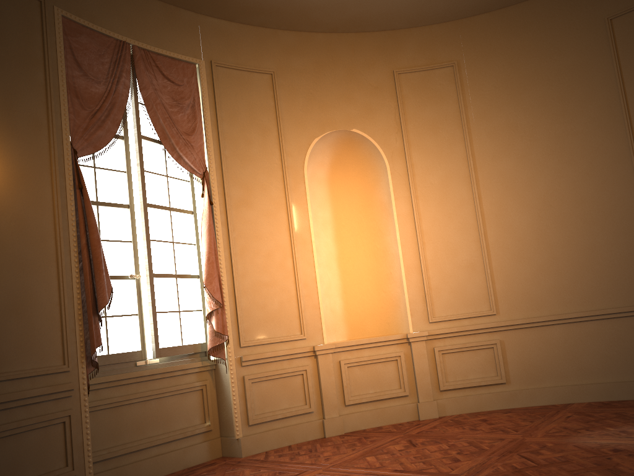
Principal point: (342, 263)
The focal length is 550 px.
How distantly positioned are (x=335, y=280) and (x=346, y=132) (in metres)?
1.63

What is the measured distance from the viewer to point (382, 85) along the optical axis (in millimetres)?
6096

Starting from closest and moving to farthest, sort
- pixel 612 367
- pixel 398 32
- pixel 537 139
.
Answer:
pixel 612 367 < pixel 537 139 < pixel 398 32

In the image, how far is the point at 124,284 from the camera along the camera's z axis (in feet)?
15.2

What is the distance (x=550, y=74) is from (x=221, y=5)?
3442mm

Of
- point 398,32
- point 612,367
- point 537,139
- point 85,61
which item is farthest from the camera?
point 398,32

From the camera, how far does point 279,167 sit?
5629 millimetres

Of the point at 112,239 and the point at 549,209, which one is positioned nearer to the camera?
the point at 112,239

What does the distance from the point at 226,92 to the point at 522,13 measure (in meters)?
3.29

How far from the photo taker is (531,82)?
19.2ft

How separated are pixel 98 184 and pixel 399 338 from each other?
10.5 ft

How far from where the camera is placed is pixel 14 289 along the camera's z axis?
11.7 feet

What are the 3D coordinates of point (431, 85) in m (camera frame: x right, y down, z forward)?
(0.99, -1.98, 6.10)

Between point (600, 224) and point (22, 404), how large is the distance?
5.20 metres

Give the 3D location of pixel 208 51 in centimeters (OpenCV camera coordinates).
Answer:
(-132, -209, 542)

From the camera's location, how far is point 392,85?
20.0 ft

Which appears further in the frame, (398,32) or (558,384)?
(398,32)

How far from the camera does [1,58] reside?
3.76 meters

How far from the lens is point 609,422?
4.48m

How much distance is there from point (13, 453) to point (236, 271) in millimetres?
2333

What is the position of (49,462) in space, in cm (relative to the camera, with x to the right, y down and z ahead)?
(-193, 131, 362)

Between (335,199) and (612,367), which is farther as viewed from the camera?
(335,199)

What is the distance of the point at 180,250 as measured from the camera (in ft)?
16.6
